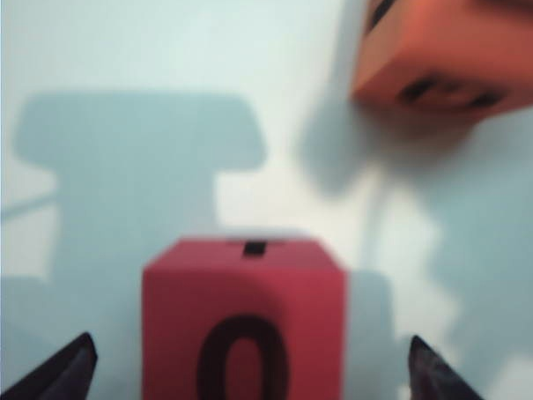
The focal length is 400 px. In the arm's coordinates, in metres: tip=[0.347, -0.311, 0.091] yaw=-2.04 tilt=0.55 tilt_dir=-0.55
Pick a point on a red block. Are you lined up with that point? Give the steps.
Red block: pixel (243, 316)
Spot straight below the gripper: (250, 345)
Gap right in the image ≈ -0.002 m
Gap up in the image ≈ 0.007 m
Image right, in the arm's axes = (cos(yaw), sin(yaw)) = (cos(-2.04), sin(-2.04)) = (-0.452, -0.892)
Image up, in the arm's axes = (-sin(yaw), cos(yaw)) = (0.892, -0.452)
Move = gap right × image right + gap up × image up = -0.002 × (-0.452, -0.892) + 0.007 × (0.892, -0.452) = (0.007, -0.001) m
Target = tip + move = (0.347, -0.311) + (0.007, -0.001) = (0.354, -0.312) m
Distance to move = √(0.007² + (-0.001)²) = 0.007 m
Lined up (within 0.02 m)? 0.007 < 0.02, so yes
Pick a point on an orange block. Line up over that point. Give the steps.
Orange block: pixel (456, 47)
Spot straight below the gripper: (250, 345)
Gap right in the image ≈ 0.047 m
Gap up in the image ≈ 0.073 m
Image right, in the arm's axes = (cos(yaw), sin(yaw)) = (cos(-2.04), sin(-2.04)) = (-0.452, -0.892)
Image up, in the arm's axes = (-sin(yaw), cos(yaw)) = (0.892, -0.452)
Move = gap right × image right + gap up × image up = 0.047 × (-0.452, -0.892) + 0.073 × (0.892, -0.452) = (0.044, -0.075) m
Target = tip + move = (0.347, -0.311) + (0.044, -0.075) = (0.391, -0.386) m
Distance to move = √(0.044² + (-0.075)²) = 0.087 m
Lined up before the move (within 0.02 m)? 0.087 ≥ 0.02, so no
